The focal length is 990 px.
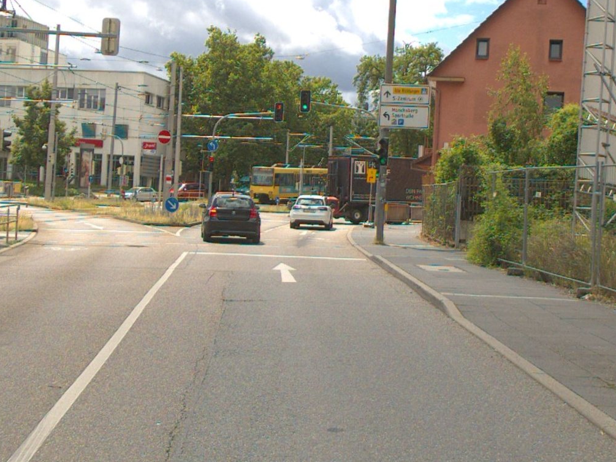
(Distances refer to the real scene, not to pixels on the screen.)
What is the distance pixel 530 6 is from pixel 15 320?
3617cm

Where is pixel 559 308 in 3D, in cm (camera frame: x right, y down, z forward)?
(336, 98, 1338)

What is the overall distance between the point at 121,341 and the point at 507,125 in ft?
95.3

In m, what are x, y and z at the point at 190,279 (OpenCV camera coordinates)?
(-1.99, 0.77, 16.70)

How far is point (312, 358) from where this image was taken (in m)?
9.17

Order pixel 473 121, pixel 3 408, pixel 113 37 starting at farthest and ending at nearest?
pixel 473 121 > pixel 113 37 > pixel 3 408

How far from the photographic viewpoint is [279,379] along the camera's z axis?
820cm

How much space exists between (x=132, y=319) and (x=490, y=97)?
1350 inches

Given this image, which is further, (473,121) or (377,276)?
(473,121)

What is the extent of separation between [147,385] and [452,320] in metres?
5.41

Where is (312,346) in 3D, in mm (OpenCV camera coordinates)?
(43, 1094, 9933)

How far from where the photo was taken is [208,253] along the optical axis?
23.8 meters

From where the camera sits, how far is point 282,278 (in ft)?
56.9

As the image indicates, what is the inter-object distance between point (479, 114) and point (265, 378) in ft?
121

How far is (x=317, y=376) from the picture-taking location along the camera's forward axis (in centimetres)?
838

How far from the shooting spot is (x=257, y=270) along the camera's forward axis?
19.2 meters

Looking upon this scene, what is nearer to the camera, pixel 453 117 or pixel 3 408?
pixel 3 408

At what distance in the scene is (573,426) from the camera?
6.83 metres

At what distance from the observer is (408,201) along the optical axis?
56.3 metres

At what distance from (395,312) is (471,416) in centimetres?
588

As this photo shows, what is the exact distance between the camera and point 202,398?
7394 millimetres

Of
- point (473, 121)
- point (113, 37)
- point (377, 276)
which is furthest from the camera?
point (473, 121)

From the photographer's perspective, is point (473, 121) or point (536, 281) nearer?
point (536, 281)
